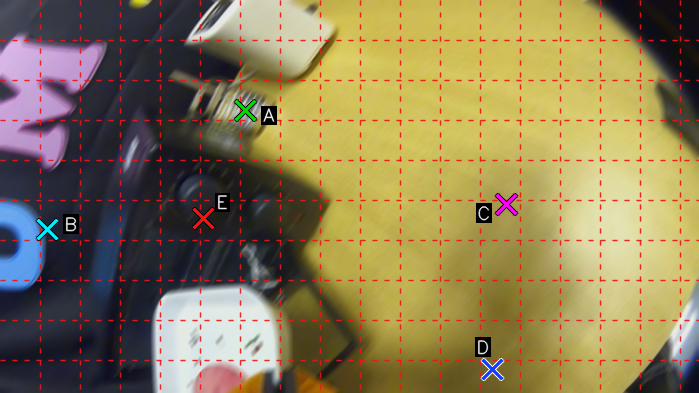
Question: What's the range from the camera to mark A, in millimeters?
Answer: 447 mm.

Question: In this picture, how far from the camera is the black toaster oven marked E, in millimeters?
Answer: 222 mm.

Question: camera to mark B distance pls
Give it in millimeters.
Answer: 485 mm.

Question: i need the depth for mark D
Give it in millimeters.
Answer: 178 mm.

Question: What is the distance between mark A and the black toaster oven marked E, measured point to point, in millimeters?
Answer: 291 mm.

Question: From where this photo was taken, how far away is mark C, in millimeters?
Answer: 216 mm.

